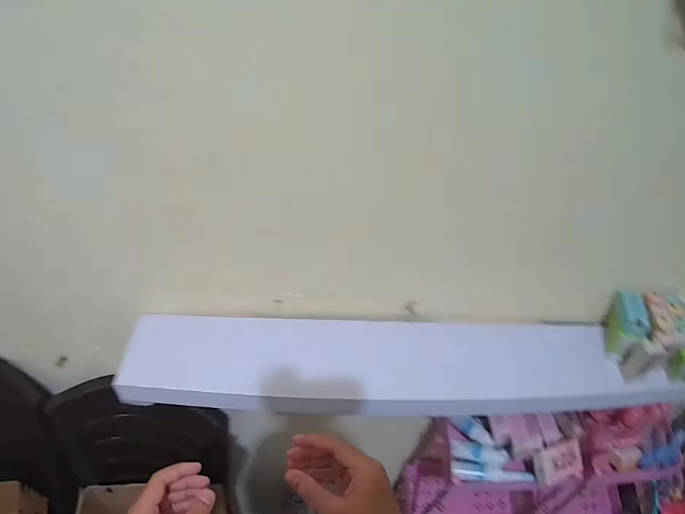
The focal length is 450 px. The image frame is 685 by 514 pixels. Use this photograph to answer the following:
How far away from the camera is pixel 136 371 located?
60.6cm

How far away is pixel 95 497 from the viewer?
73.7 centimetres

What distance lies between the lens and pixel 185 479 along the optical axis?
0.396 meters

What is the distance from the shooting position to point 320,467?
0.438 meters

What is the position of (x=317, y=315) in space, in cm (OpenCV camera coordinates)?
(-3.9, 9.2, 70.9)

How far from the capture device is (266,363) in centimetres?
64.9

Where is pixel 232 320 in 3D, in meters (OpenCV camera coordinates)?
(-0.172, 0.100, 0.688)

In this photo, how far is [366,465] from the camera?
0.383m

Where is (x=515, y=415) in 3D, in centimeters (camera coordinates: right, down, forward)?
(34.5, 28.8, 78.5)

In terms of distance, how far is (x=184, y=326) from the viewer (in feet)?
2.193

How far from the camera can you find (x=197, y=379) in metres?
0.609

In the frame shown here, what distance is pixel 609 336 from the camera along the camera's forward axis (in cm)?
70.5
